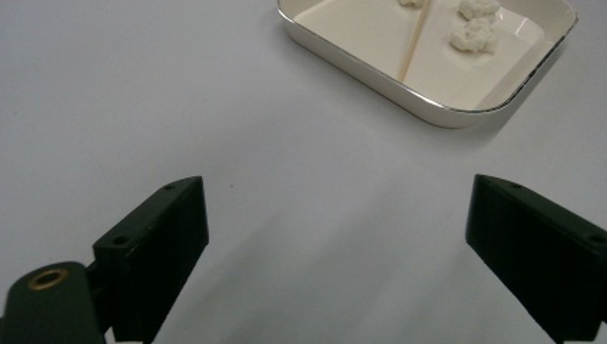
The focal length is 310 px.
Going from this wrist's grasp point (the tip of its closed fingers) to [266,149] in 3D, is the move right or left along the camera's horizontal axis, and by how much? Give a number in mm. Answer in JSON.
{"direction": "left", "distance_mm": 28}

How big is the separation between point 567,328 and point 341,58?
145 mm

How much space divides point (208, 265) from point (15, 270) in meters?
0.072

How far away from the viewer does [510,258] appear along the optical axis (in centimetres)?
7.7

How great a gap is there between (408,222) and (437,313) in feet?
0.115

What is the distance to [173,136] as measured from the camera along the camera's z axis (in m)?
0.153

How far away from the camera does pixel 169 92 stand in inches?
6.70

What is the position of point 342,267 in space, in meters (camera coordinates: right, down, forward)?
(0.016, 0.037, 0.119)

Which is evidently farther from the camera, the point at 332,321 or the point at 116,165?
the point at 116,165

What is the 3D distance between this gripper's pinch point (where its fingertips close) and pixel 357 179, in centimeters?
3.2

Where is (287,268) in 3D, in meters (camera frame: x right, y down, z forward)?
(-0.006, 0.037, 0.118)

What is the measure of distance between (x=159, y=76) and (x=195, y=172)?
0.074 m

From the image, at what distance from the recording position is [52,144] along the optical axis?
0.488 ft

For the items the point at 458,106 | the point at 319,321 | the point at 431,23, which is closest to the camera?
the point at 319,321

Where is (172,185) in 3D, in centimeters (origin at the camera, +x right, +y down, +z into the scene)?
(-3.5, 0.4, 8.4)

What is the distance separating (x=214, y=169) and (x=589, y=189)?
0.562ft

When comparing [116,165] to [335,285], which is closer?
[335,285]

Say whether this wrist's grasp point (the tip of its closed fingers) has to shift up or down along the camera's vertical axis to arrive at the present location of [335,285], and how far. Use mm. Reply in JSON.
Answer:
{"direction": "down", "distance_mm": 36}

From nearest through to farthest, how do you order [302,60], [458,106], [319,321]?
[319,321] → [458,106] → [302,60]

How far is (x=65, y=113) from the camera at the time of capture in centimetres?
16.0

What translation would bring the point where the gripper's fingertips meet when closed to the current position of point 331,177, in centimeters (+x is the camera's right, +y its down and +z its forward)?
(0.3, -0.4, 2.9)

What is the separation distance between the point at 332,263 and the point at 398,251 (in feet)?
0.088

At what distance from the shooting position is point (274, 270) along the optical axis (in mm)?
117

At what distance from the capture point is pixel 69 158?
0.474ft

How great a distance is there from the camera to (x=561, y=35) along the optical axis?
0.186m

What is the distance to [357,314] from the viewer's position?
109mm

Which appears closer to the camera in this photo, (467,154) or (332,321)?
(332,321)
